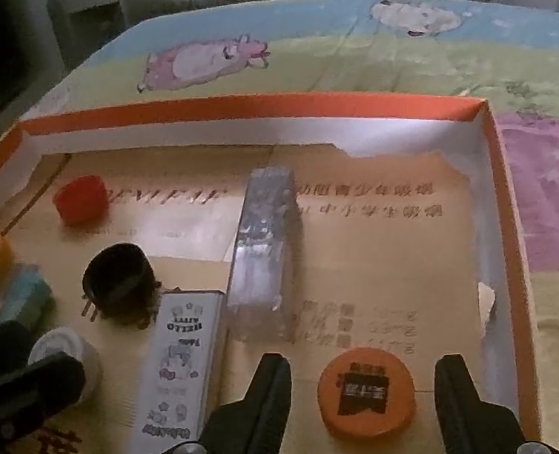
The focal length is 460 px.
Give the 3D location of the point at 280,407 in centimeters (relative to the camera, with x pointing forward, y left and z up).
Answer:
(10.4, 0.1, -4.3)

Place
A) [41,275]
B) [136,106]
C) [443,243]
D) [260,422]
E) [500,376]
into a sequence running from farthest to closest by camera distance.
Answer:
[136,106], [41,275], [443,243], [500,376], [260,422]

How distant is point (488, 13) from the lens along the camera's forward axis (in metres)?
0.38

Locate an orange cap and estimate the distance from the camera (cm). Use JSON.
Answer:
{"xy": [368, 393], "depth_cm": 12.5}

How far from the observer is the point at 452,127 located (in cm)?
20.6

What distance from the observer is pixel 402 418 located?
118 mm

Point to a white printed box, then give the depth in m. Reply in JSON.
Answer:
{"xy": [179, 371], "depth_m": 0.142}

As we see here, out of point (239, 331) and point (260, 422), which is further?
point (239, 331)

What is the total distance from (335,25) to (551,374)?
0.35 metres

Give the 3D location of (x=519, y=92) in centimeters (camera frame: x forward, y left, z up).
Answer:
(26.5, -15.5, 9.3)

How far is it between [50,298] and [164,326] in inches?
2.99

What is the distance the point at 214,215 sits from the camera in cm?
21.3

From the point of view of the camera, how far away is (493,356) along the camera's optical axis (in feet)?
0.44

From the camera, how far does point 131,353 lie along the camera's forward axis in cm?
16.4

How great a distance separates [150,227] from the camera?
0.702 feet

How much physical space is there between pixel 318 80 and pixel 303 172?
110 millimetres

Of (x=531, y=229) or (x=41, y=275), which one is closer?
(x=531, y=229)

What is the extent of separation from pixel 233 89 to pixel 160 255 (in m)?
0.16

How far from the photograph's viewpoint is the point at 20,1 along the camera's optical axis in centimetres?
214.8
